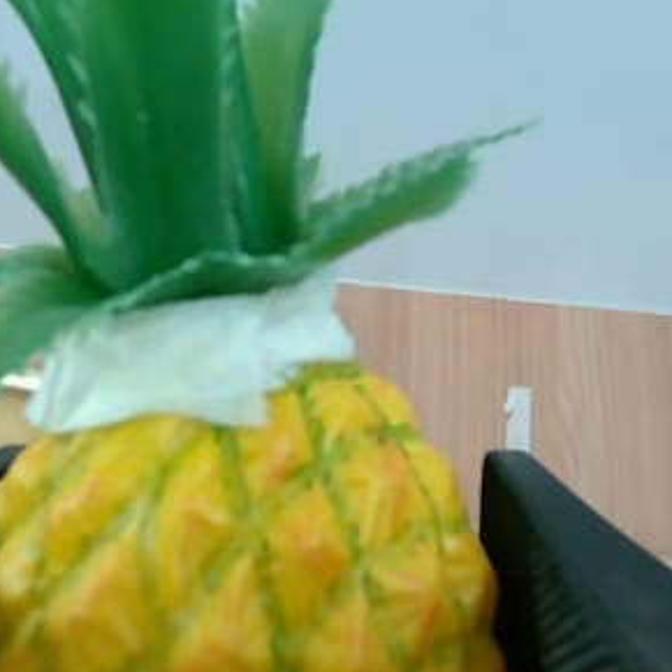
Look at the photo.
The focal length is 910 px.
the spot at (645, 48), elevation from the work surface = 7.1 inches
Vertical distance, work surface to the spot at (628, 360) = 0.0 inches
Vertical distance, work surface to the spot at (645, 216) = 3.1 inches
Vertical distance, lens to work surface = 16.3 inches
